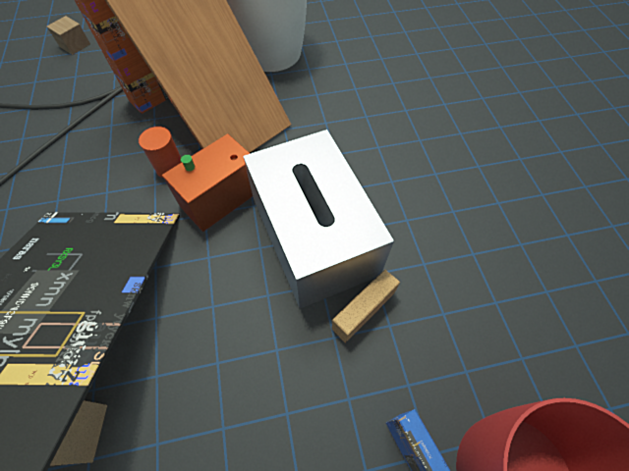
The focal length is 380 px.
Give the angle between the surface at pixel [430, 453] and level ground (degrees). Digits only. 0
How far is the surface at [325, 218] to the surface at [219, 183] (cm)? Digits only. 10
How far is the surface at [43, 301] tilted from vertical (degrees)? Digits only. 66
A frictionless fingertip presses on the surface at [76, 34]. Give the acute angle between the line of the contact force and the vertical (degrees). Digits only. 90
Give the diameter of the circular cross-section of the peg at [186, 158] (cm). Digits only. 1
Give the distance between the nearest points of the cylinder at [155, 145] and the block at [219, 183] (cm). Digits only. 3
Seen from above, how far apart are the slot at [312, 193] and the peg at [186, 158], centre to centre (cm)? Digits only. 12
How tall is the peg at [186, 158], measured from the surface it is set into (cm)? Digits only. 1
